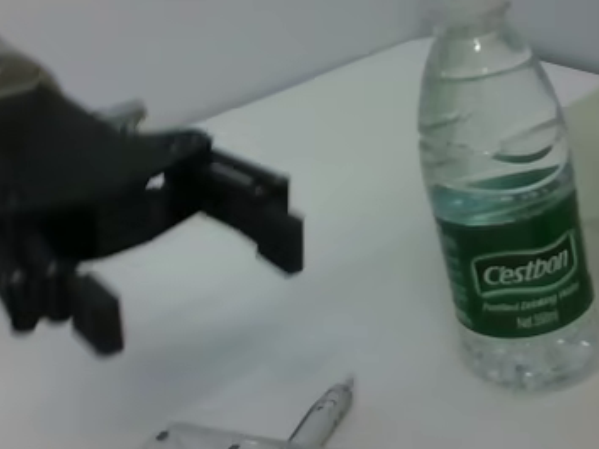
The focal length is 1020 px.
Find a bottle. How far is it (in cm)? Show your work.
Position in the image: (496, 165)
Endpoints: (427, 185), (570, 161)
Size in the image = sqrt((570 - 427)**2 + (185 - 161)**2) = 145 px
Actual size ~ 5.6 cm
Depth = focal length * actual size / size in the image = 1020 * 5.6 / 145 = 39.4 cm
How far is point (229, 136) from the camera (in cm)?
83.7
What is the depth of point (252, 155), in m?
0.784
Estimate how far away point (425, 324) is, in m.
0.496
